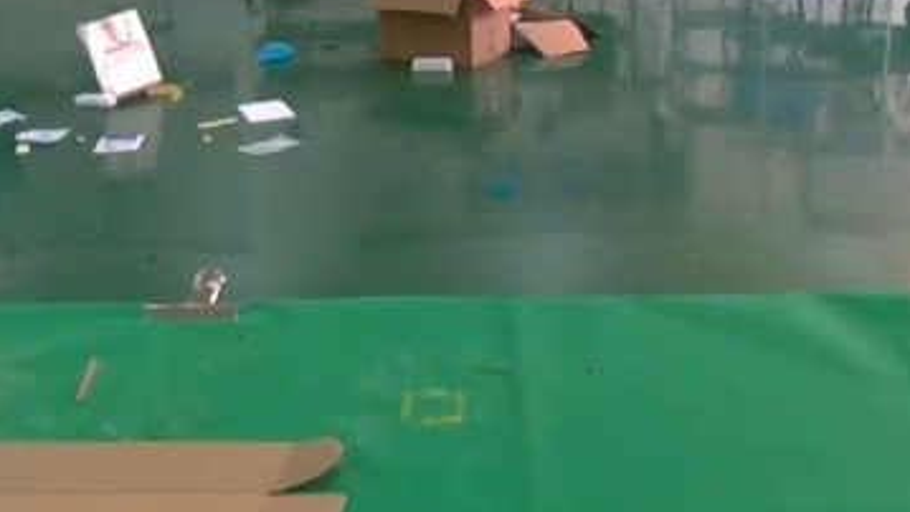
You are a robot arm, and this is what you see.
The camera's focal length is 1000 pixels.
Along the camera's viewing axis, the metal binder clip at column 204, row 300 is 79.8 cm out.
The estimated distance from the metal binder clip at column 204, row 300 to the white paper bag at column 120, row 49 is 346.0 cm.
